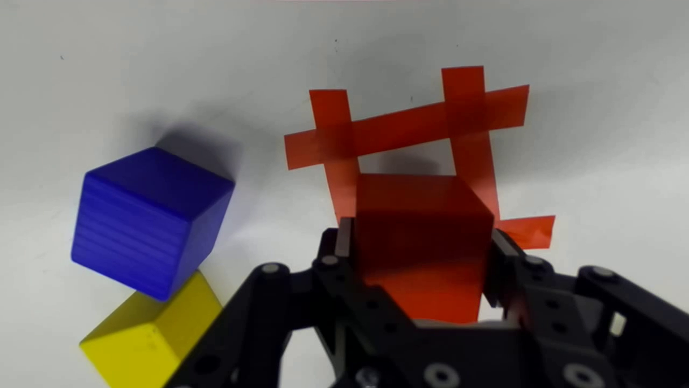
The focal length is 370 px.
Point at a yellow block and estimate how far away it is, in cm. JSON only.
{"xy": [140, 343], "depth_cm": 18.7}
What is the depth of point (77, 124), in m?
0.204
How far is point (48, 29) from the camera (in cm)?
18.8
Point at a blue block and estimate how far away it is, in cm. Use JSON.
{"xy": [154, 201], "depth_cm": 16.0}
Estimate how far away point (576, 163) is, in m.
0.177
